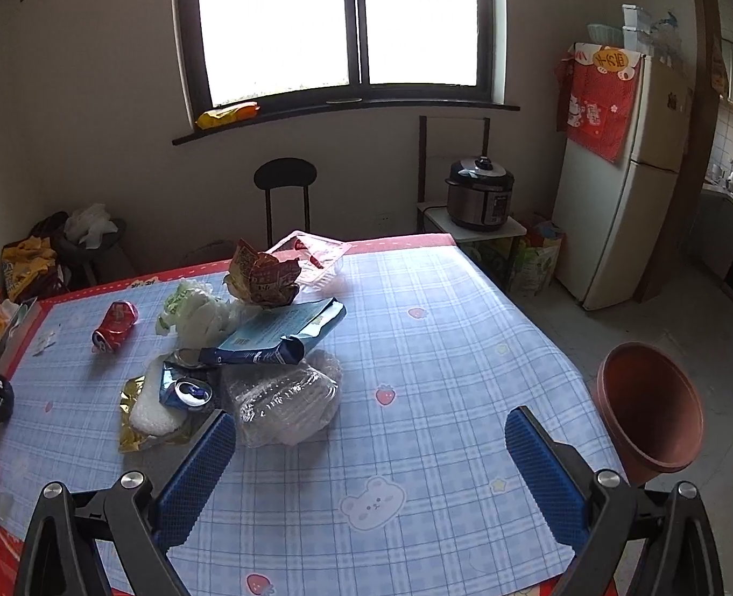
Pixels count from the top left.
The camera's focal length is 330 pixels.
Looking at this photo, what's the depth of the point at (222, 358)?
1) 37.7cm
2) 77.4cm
1) 37.7cm
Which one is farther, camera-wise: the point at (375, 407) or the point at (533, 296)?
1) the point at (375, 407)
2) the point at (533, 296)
2) the point at (533, 296)
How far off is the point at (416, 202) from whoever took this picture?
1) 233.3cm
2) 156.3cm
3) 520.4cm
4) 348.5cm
2) 156.3cm
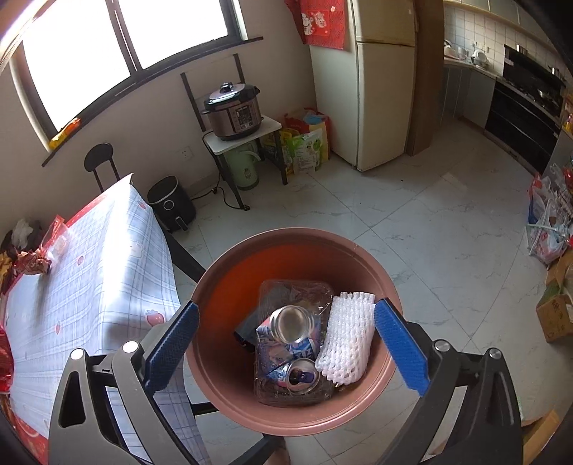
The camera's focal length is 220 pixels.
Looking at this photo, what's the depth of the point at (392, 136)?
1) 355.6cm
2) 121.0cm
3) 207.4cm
2) 121.0cm
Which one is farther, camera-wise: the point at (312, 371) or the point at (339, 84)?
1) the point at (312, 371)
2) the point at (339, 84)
2) the point at (339, 84)
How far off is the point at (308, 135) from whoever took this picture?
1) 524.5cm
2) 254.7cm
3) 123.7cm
3) 123.7cm
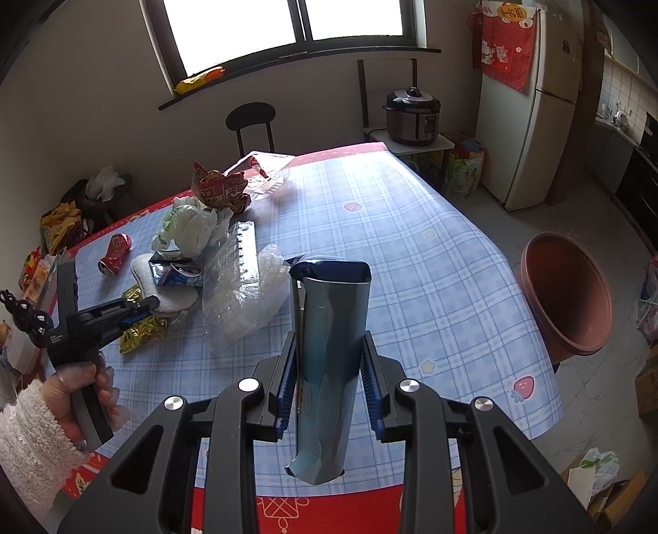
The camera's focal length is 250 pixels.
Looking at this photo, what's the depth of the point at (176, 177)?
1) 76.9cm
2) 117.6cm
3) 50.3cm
2) 117.6cm
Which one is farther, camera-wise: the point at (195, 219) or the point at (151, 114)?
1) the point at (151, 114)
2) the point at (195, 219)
1) the point at (151, 114)
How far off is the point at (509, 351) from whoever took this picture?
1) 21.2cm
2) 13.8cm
1) 21.2cm
